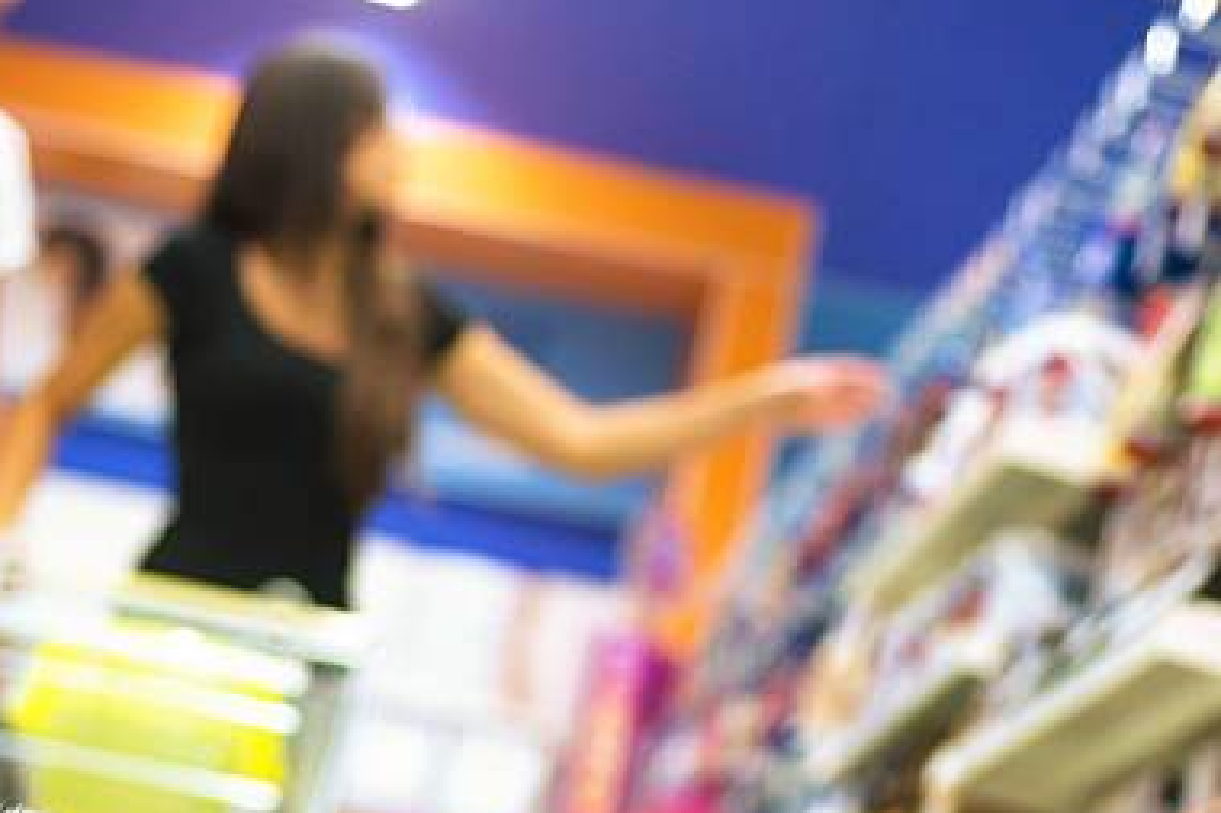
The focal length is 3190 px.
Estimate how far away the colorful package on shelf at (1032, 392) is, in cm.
468.0
